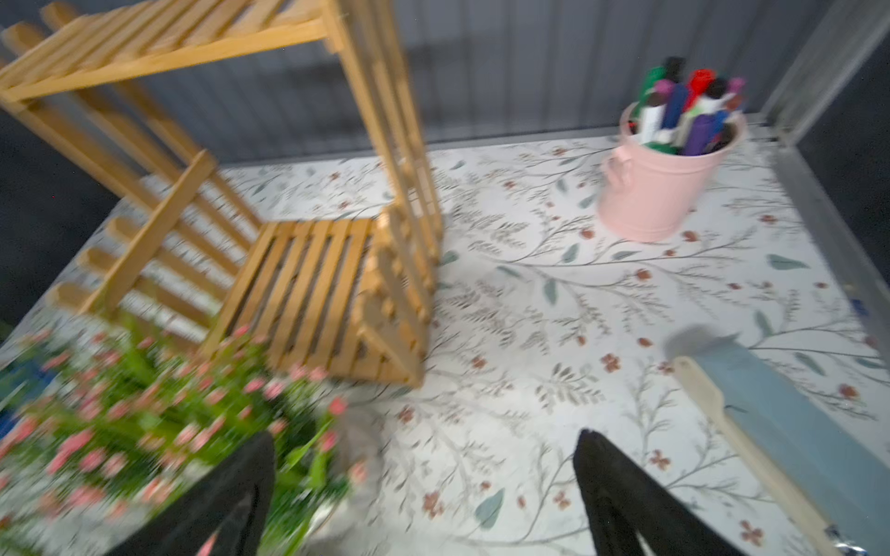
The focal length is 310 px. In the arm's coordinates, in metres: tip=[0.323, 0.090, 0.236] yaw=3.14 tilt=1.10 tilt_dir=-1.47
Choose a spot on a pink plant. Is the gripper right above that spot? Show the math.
Pink plant: pixel (144, 423)
Spot straight below the gripper: (485, 494)
Offset right in the picture ≈ -0.220 m
Offset up in the picture ≈ 0.032 m
Picture right, in the arm's axes = (cos(yaw), sin(yaw)) = (cos(3.14), sin(3.14)) = (-1.000, 0.002)
Picture up, in the arm's axes = (-sin(yaw), cos(yaw)) = (-0.002, -1.000)
Move = offset right × picture right + offset up × picture up = -0.220 × (-1.000, 0.002) + 0.032 × (-0.002, -1.000) = (0.220, -0.032) m
New position = tip + move = (0.323, 0.090) + (0.220, -0.032) = (0.543, 0.058) m
Distance to move = √(0.220² + (-0.032)²) = 0.222 m
Lined up (within 0.02 m)? 0.222 ≥ 0.02, so no
